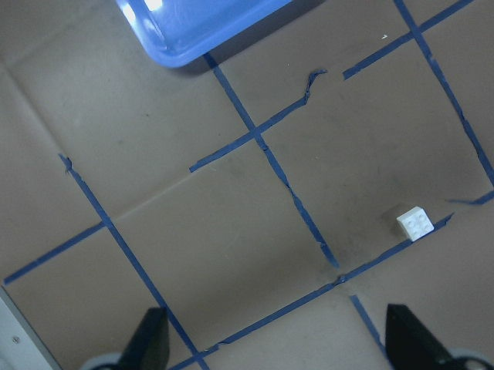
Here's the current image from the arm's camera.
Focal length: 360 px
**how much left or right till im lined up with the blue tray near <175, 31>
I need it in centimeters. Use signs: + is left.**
10.7

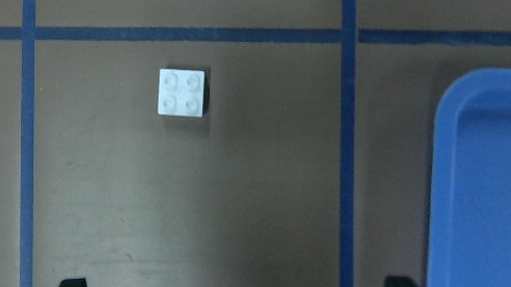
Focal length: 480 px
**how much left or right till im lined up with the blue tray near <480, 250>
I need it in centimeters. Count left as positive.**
-18.9

